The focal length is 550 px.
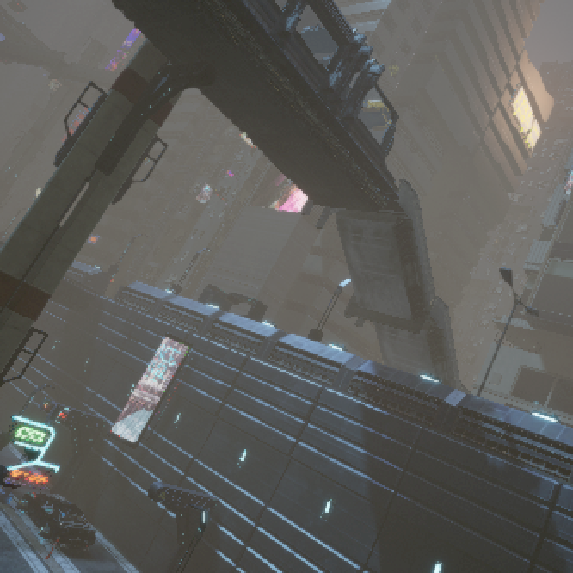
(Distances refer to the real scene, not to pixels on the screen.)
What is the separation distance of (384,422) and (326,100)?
1351cm

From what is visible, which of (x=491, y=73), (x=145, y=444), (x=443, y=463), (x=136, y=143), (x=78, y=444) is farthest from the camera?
(x=491, y=73)

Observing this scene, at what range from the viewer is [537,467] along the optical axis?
62.0 ft

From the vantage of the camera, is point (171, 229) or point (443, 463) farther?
point (171, 229)

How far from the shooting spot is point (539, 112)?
73666 mm

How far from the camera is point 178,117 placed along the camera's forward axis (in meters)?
78.4

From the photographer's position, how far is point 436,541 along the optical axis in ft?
65.0

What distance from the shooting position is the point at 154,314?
1577 inches

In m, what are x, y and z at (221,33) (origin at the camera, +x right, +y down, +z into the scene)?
(-1.99, -8.36, 19.26)

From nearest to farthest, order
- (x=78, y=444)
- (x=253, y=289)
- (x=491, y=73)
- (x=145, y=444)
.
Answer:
(x=145, y=444) → (x=78, y=444) → (x=253, y=289) → (x=491, y=73)

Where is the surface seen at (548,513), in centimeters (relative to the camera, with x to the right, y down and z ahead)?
(907, 791, 1758)

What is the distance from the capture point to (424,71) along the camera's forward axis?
57.1 metres

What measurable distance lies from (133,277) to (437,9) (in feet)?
151

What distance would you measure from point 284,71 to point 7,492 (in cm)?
2511

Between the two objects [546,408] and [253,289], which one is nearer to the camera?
[546,408]

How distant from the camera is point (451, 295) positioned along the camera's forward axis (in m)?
68.3

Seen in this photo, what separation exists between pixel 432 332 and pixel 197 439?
14210 mm

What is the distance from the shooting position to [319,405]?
26.6 meters

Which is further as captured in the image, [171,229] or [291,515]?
[171,229]

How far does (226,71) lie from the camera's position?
21383 millimetres

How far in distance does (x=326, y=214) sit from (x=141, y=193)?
4829 cm

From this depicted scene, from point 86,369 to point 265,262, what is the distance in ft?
60.8

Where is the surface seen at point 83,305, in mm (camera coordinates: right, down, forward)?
(-14917, 1570, 45108)
